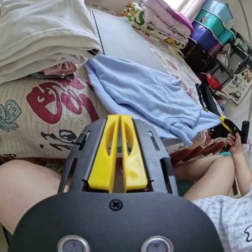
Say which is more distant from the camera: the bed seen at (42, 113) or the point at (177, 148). The point at (177, 148)
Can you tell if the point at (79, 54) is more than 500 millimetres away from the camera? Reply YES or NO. NO
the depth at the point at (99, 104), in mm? Roughly 325 millimetres
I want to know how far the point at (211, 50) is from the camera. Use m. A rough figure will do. Roughly 1.59 metres
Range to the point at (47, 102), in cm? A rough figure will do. Roughly 24 centimetres
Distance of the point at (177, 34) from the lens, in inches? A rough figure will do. Roughly 48 inches
